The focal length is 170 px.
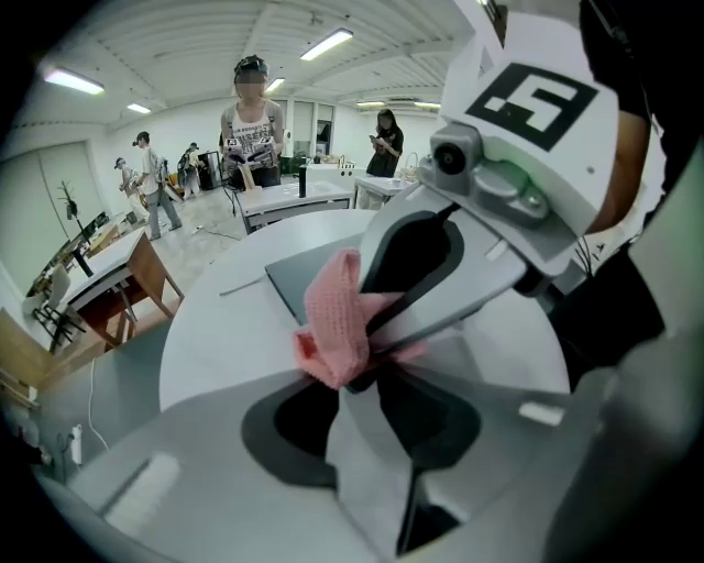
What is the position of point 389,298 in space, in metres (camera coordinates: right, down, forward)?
(0.023, 0.013, 0.112)

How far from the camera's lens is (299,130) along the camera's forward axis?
3878 mm

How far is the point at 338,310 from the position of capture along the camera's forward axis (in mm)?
86

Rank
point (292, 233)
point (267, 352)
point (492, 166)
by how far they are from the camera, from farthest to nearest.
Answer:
point (292, 233) > point (267, 352) > point (492, 166)

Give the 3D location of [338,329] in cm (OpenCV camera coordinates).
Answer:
(-1.0, 2.6, 8.5)

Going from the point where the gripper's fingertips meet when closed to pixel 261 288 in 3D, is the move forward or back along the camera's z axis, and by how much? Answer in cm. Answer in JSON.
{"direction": "forward", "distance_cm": 4.8}

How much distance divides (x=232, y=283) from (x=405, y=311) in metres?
0.178

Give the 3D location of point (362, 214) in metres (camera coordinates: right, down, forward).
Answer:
(0.012, -0.139, 0.338)

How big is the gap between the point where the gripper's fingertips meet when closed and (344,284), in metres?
0.057

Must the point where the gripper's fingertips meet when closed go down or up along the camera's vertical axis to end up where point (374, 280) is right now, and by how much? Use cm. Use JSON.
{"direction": "up", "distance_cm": 5.3}

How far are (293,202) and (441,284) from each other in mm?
1059

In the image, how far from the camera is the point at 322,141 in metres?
4.278

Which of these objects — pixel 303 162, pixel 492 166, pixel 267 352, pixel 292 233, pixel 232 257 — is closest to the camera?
pixel 492 166

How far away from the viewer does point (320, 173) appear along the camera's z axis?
10.250 feet

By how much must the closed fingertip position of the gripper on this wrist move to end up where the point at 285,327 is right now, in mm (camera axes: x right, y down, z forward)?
(-69, -13, 22)

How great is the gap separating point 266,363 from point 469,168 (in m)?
0.191

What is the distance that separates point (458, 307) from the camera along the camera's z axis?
8.9 cm

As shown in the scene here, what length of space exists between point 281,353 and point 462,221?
163 millimetres

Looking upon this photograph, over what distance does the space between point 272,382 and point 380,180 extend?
192.4 centimetres

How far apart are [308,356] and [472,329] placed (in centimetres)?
17.0

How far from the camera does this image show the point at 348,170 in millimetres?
3446

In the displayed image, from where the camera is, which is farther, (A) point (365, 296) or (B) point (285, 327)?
(B) point (285, 327)

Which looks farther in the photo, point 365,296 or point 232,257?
point 232,257

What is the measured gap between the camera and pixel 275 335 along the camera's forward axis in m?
0.124

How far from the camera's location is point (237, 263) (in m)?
0.182

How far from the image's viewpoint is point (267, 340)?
12.1cm
